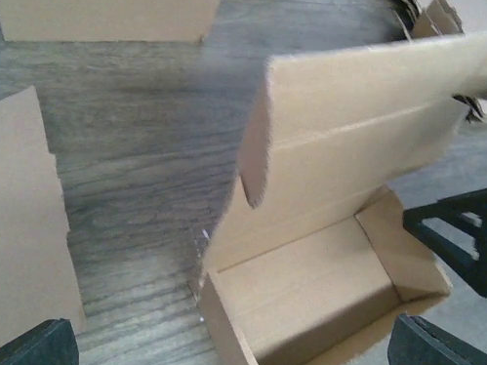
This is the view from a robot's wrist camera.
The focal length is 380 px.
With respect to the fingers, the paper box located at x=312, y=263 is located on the right.
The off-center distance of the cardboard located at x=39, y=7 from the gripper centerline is 15 cm to the left.
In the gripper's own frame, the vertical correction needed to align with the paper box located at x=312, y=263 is 11 cm down.
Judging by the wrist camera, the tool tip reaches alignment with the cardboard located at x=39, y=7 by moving up.
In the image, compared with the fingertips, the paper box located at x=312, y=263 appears higher.
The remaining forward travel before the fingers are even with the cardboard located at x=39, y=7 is 26 cm.
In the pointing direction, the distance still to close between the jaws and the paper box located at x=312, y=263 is 20 cm.
